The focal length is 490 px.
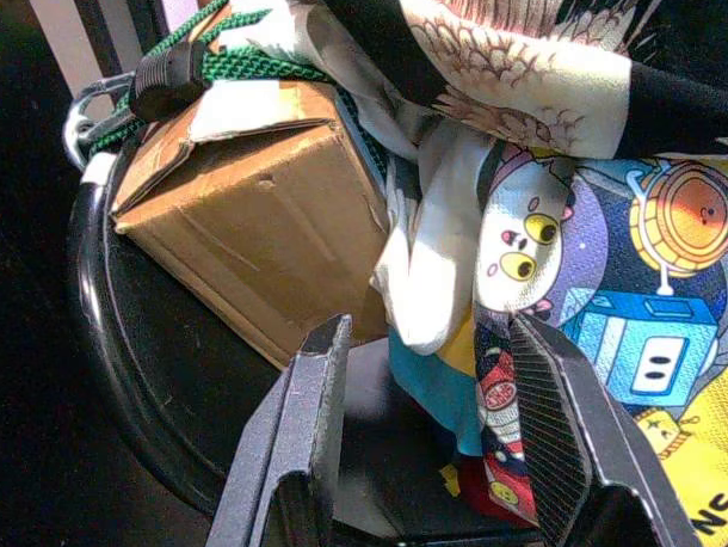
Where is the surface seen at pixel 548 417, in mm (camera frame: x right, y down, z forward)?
(32, 25, 84)

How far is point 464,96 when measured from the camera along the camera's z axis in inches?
6.71

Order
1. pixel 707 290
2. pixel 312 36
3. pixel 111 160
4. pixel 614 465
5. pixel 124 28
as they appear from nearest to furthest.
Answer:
pixel 614 465, pixel 707 290, pixel 312 36, pixel 111 160, pixel 124 28

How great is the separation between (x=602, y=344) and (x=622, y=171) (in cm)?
5.7

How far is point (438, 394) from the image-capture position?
0.24 m

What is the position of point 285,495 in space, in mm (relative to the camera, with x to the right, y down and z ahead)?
(-11, 31, 68)

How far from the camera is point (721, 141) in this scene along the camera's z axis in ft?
0.45

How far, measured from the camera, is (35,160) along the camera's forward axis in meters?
0.26

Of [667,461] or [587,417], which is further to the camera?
[667,461]

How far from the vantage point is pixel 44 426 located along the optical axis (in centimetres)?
25.1

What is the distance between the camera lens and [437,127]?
0.22 m

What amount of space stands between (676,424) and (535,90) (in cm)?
12.4

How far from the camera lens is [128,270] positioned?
0.21 m

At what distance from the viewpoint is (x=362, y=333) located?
0.914 ft

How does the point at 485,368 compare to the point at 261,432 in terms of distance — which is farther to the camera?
the point at 485,368

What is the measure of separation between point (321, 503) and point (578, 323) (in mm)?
121

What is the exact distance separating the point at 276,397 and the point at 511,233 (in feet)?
0.40

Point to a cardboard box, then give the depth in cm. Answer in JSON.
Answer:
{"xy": [252, 211], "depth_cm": 20.6}
